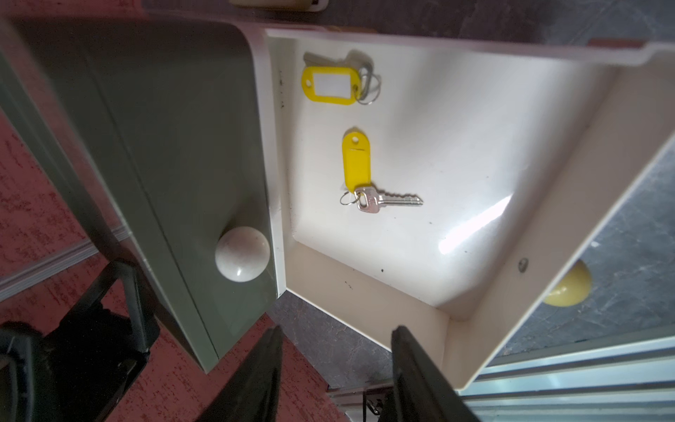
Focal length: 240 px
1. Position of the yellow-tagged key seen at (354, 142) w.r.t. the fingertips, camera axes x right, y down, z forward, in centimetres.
[1.6, -9.5, 8.3]
